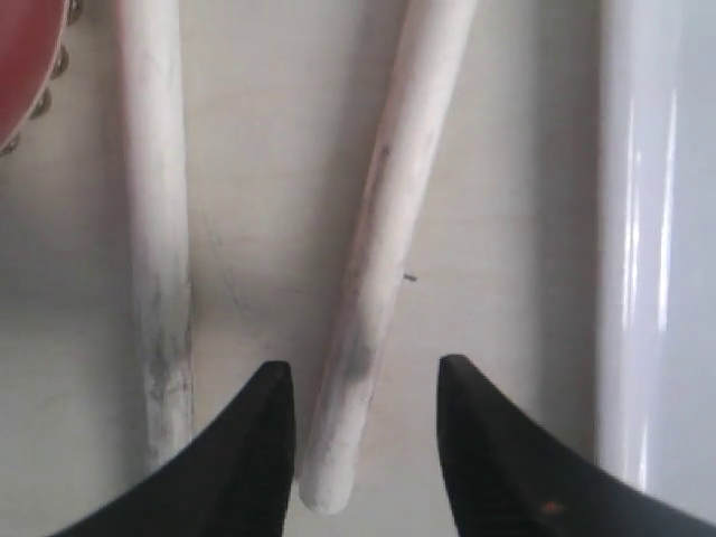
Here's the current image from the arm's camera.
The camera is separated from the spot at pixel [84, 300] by 15.2 centimetres.
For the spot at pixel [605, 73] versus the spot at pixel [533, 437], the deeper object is the spot at pixel [605, 73].
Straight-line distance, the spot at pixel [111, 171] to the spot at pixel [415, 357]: 9.3 centimetres.
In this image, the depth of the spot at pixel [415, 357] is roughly 14.9 centimetres.
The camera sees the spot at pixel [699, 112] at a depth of 12.7 centimetres.
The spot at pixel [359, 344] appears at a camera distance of 14.4 centimetres.
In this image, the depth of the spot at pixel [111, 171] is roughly 14.2 centimetres.
